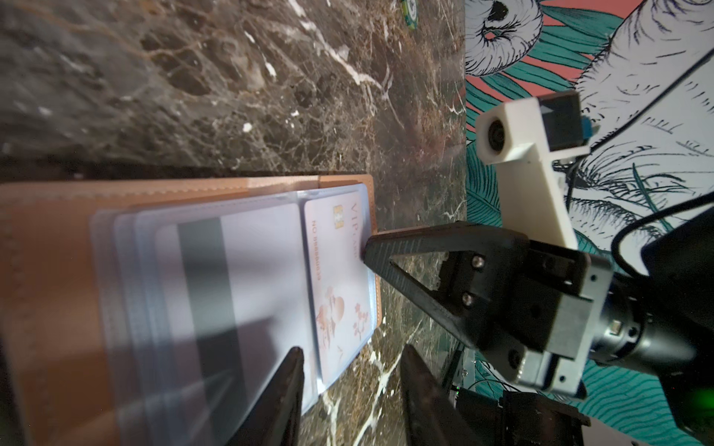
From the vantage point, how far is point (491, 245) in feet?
0.453

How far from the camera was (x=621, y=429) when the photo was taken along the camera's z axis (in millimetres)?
495

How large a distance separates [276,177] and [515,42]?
2.183ft

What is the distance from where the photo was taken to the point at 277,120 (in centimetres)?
11.3

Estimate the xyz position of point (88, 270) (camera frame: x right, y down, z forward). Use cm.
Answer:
(-6.4, 1.3, 6.2)

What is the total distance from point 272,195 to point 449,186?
354 mm

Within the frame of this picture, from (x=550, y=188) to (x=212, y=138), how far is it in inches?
6.56

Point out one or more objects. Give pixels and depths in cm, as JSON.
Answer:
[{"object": "open card holder", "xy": [58, 270], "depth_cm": 5.8}]

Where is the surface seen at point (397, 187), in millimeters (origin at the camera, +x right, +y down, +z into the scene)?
(43, -24, 226)

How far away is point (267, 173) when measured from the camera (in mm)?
108

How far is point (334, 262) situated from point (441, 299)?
0.076 meters

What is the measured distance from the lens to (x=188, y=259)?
0.074 metres

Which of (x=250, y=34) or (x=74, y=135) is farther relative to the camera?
(x=250, y=34)

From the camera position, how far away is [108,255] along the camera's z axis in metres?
0.064

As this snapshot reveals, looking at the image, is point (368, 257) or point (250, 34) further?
point (368, 257)

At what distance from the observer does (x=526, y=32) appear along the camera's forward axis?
525 millimetres

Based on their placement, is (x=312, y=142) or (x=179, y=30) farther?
(x=312, y=142)

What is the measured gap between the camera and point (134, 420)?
0.219 feet
